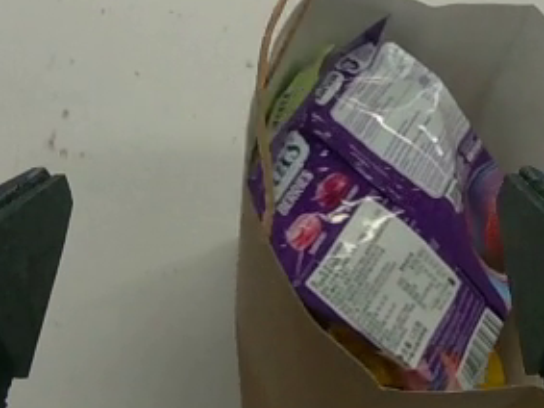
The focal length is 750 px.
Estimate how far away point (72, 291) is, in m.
0.51
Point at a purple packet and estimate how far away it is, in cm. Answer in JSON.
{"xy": [356, 258], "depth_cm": 31.4}
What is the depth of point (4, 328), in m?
0.13
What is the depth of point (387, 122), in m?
0.35
